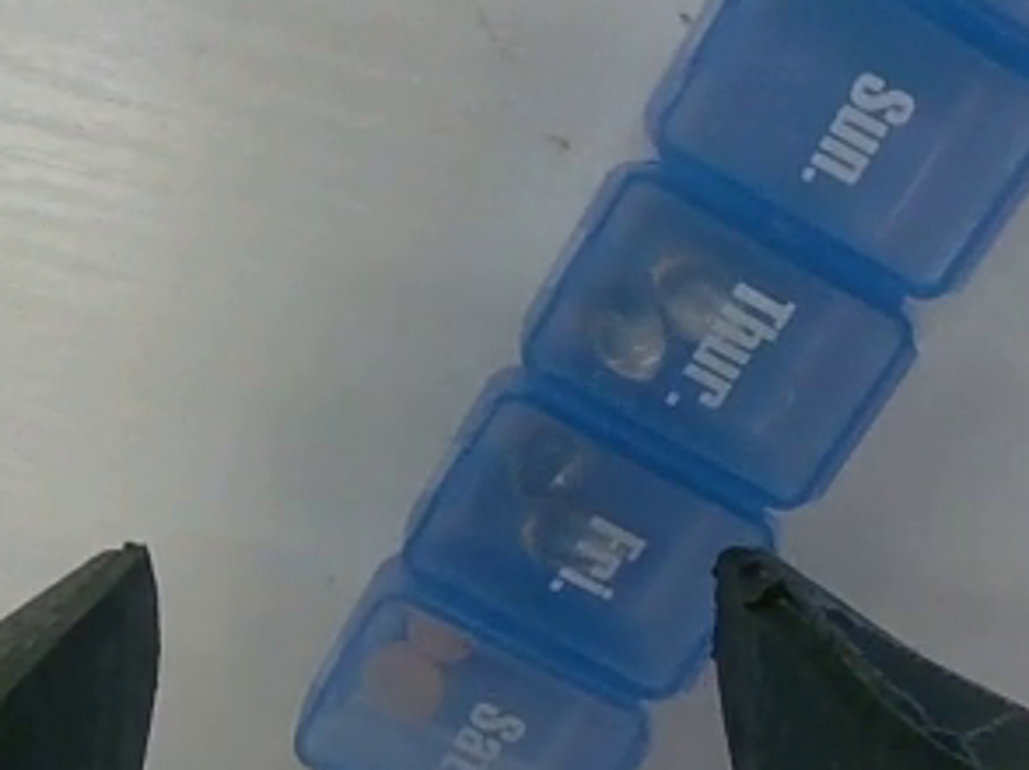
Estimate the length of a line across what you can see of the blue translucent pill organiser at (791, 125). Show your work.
Physical span ≈ 3.9 cm
Edge pixels: (681, 51), (981, 252)
Span in the image = √((981 − 681)² + (252 − 51)²) = 361 px
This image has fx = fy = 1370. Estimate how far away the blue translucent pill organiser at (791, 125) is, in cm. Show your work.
Distance from the camera = focal length × physical span ÷ span in the image = 1370 × 3.9 ÷ 361 = 14.8 cm
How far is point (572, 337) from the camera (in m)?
0.152
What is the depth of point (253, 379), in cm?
17.5
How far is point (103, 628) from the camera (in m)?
0.127
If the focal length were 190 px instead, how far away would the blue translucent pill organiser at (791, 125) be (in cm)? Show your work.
Distance from the camera = focal length × physical span ÷ span in the image = 190 × 3.9 ÷ 361 = 2.1 cm
